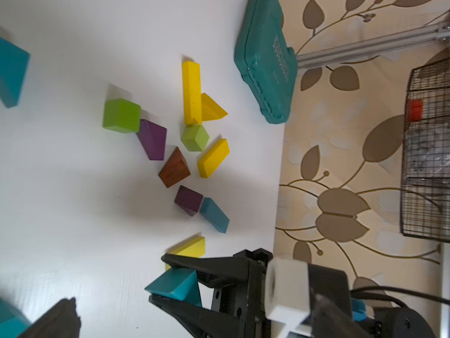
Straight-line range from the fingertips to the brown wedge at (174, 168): 0.265 metres.
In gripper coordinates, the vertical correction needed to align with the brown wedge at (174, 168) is 0.063 metres down.
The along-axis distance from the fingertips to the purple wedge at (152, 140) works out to 0.227 metres.
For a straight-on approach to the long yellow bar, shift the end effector 0.005 metres left and 0.027 metres up.
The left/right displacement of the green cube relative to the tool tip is 0.080 metres left.
